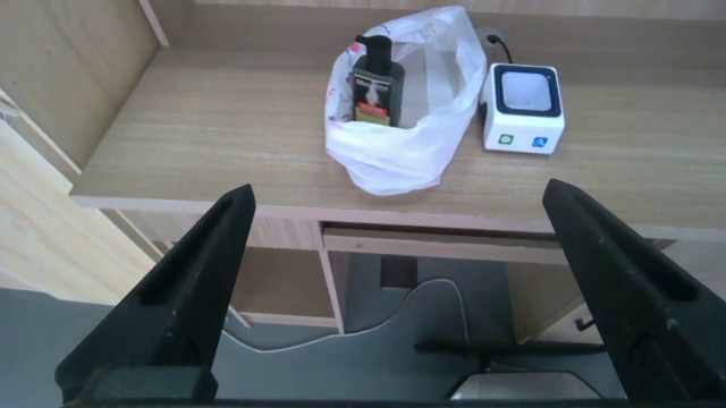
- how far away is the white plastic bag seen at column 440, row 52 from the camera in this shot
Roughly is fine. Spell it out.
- sixty-three centimetres
